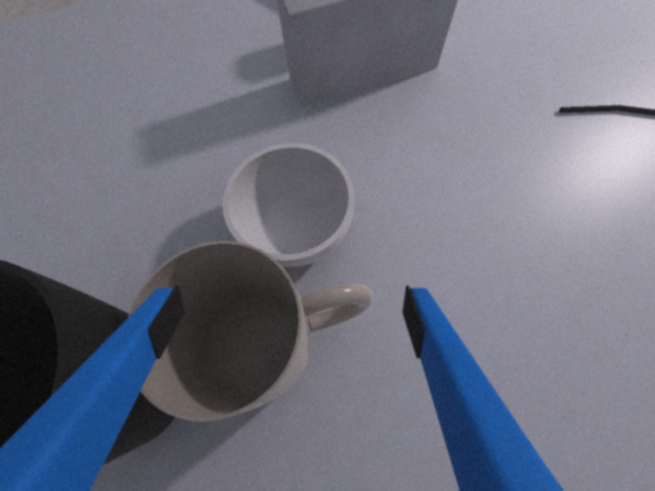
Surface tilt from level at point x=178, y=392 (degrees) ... 89°
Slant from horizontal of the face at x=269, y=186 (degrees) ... 57°
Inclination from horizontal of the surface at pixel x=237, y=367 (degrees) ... 0°
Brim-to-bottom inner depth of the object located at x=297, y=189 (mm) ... 39 mm
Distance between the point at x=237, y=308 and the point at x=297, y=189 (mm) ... 99 mm
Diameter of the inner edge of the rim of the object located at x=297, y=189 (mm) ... 78 mm
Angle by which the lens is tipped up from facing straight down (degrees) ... 21°
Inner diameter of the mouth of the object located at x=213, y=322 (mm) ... 72 mm
